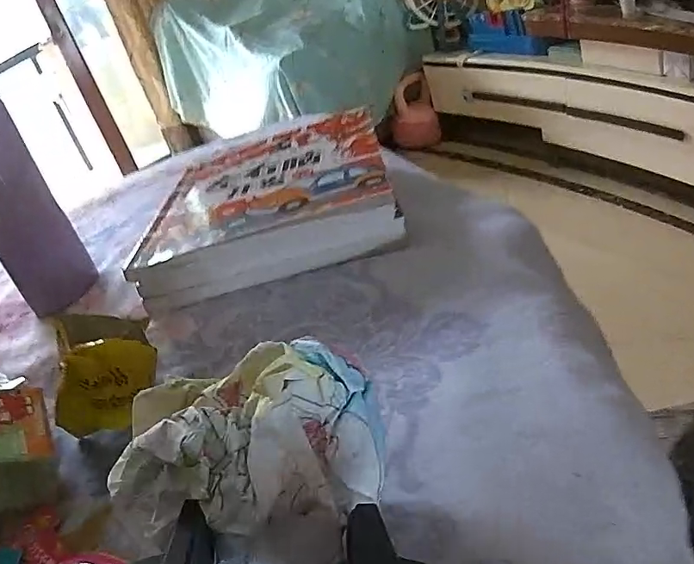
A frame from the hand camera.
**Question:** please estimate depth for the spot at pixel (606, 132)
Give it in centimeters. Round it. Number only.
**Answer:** 121

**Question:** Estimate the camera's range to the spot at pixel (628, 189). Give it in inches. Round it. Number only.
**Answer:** 48

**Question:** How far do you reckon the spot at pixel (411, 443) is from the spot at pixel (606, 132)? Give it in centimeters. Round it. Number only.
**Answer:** 131

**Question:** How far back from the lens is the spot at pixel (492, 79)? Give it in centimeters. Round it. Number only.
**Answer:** 145

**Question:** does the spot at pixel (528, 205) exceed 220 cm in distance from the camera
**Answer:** no

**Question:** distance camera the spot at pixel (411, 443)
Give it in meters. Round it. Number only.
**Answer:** 0.16

